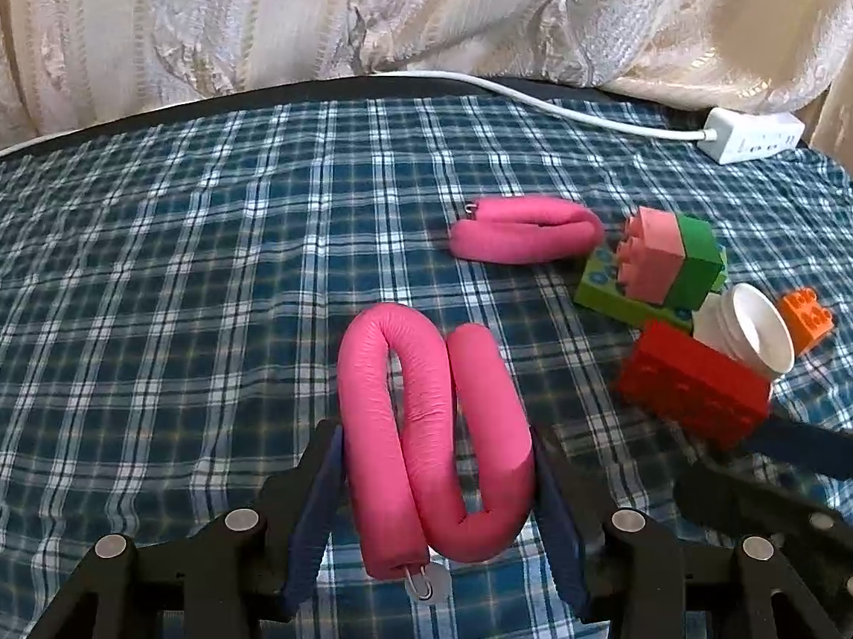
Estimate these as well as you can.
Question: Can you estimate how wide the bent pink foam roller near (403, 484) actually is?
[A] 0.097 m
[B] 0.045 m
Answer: B

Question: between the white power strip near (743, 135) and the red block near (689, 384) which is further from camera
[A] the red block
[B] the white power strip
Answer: B

